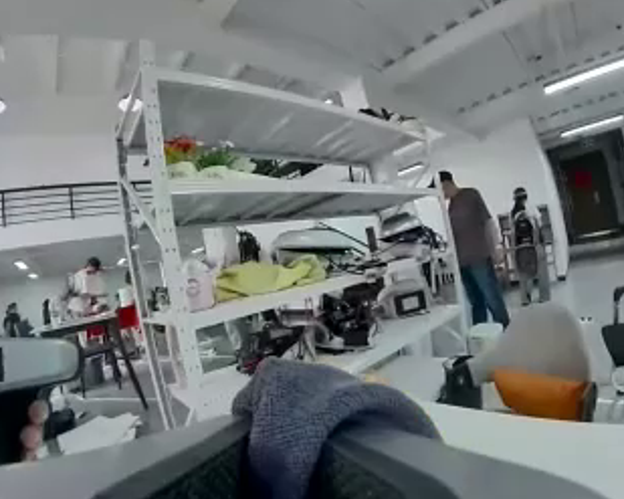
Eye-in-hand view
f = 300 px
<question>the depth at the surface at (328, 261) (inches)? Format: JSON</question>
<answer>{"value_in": 54.6}</answer>
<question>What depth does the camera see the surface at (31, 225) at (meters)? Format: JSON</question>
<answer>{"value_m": 4.574}</answer>
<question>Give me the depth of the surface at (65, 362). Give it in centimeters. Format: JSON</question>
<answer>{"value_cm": 13.5}</answer>
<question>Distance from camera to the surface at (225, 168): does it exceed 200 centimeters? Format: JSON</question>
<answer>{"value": false}</answer>
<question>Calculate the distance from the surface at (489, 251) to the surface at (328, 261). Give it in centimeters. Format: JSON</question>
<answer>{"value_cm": 194.4}</answer>
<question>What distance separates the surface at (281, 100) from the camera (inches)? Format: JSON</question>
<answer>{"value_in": 49.8}</answer>
